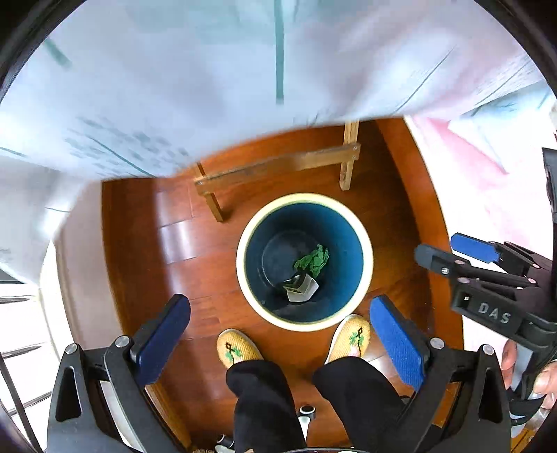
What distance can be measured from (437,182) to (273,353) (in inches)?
23.61

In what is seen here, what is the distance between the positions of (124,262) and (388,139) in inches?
33.93

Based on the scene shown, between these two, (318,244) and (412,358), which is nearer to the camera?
(412,358)

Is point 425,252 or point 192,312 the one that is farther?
point 192,312

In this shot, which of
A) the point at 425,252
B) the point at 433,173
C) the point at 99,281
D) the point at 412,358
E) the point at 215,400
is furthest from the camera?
the point at 215,400

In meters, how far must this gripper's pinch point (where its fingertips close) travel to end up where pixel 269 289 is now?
0.37

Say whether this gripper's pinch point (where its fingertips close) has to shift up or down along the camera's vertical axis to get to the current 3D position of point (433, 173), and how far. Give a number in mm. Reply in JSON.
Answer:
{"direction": "up", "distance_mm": 159}

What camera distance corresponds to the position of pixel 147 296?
0.56m

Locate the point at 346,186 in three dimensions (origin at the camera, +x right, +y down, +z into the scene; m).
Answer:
(0.201, -0.141, 0.594)

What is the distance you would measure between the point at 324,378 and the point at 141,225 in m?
0.68

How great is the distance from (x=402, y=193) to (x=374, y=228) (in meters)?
0.17

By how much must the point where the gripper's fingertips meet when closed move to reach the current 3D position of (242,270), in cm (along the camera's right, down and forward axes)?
(-5.6, 2.3, 21.6)

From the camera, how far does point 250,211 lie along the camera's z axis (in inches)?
23.69

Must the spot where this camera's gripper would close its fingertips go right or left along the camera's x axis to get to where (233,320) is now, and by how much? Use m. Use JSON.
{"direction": "left", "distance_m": 0.124}

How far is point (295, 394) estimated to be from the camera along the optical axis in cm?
54.1

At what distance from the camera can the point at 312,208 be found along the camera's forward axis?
0.41 m

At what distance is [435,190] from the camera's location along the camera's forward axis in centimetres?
34.9

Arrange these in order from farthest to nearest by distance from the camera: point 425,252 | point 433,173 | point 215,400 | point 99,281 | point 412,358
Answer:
point 215,400
point 99,281
point 433,173
point 425,252
point 412,358

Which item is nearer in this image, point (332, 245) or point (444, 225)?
point (444, 225)

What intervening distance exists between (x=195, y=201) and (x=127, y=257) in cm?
30.1

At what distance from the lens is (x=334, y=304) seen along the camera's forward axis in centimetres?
37.5

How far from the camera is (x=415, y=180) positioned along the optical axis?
41.3 centimetres

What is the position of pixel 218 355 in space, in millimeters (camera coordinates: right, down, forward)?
(-177, 358, 553)

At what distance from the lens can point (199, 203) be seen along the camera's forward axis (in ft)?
1.97

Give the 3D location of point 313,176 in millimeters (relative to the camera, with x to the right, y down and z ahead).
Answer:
(107, -174, 618)

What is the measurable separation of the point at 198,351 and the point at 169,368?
143 millimetres

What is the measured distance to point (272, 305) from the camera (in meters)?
0.38
